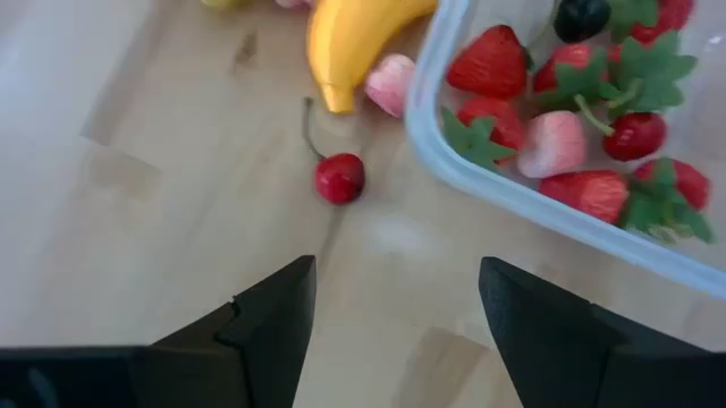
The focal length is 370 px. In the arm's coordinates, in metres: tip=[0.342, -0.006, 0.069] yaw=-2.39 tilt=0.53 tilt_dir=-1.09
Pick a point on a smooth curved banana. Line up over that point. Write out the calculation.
Smooth curved banana: at (354, 24)
Where the gripper would land: (367, 270)
Error right in the picture ≈ -0.011 m
Error up in the picture ≈ 0.103 m
Picture right, in the arm's axes = (cos(yaw), sin(yaw)) = (cos(-2.39), sin(-2.39)) = (-0.731, -0.683)
Picture up, in the arm's axes = (-sin(yaw), cos(yaw)) = (0.683, -0.731)
Move = error right × picture right + error up × picture up = -0.011 × (-0.731, -0.683) + 0.103 × (0.683, -0.731) = (0.078, -0.068) m
Target = tip + move = (0.342, -0.006) + (0.078, -0.068) = (0.420, -0.074) m
Distance to move = √(0.078² + (-0.068)²) = 0.103 m
Lined up already (within 0.02 m)? 0.103 ≥ 0.02, so no
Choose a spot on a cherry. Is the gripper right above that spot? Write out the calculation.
Cherry: at (338, 170)
Where the gripper would land: (367, 270)
Error right in the picture ≈ -0.016 m
Error up in the picture ≈ 0.043 m
Picture right, in the arm's axes = (cos(yaw), sin(yaw)) = (cos(-2.39), sin(-2.39)) = (-0.731, -0.683)
Picture up, in the arm's axes = (-sin(yaw), cos(yaw)) = (0.683, -0.731)
Move = error right × picture right + error up × picture up = -0.016 × (-0.731, -0.683) + 0.043 × (0.683, -0.731) = (0.041, -0.021) m
Target = tip + move = (0.342, -0.006) + (0.041, -0.021) = (0.383, -0.027) m
Distance to move = √(0.041² + (-0.021)²) = 0.046 m
Lined up (within 0.02 m)? 0.046 ≥ 0.02, so no
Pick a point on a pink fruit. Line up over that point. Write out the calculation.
Pink fruit: at (553, 152)
Where the gripper would land: (367, 270)
Error right in the picture ≈ 0.076 m
Error up in the picture ≈ 0.051 m
Picture right, in the arm's axes = (cos(yaw), sin(yaw)) = (cos(-2.39), sin(-2.39)) = (-0.731, -0.683)
Picture up, in the arm's axes = (-sin(yaw), cos(yaw)) = (0.683, -0.731)
Move = error right × picture right + error up × picture up = 0.076 × (-0.731, -0.683) + 0.051 × (0.683, -0.731) = (-0.021, -0.089) m
Target = tip + move = (0.342, -0.006) + (-0.021, -0.089) = (0.321, -0.095) m
Distance to move = √((-0.021)² + (-0.089)²) = 0.091 m
Lined up already (within 0.02 m)? 0.091 ≥ 0.02, so no
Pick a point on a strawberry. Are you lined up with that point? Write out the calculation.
Strawberry: at (488, 69)
Where the gripper would land: (367, 270)
Error right in the picture ≈ 0.047 m
Error up in the picture ≈ 0.085 m
Picture right, in the arm's axes = (cos(yaw), sin(yaw)) = (cos(-2.39), sin(-2.39)) = (-0.731, -0.683)
Picture up, in the arm's axes = (-sin(yaw), cos(yaw)) = (0.683, -0.731)
Move = error right × picture right + error up × picture up = 0.047 × (-0.731, -0.683) + 0.085 × (0.683, -0.731) = (0.024, -0.094) m
Target = tip + move = (0.342, -0.006) + (0.024, -0.094) = (0.366, -0.100) m
Distance to move = √(0.024² + (-0.094)²) = 0.097 m
Lined up (within 0.02 m)? 0.097 ≥ 0.02, so no
